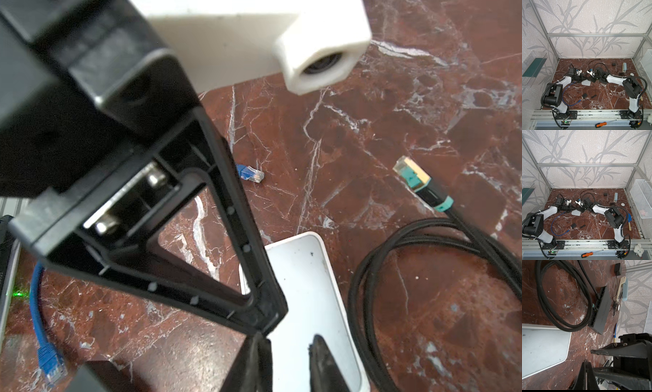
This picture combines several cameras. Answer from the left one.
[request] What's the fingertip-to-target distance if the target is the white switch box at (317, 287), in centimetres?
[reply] Roughly 8 centimetres.
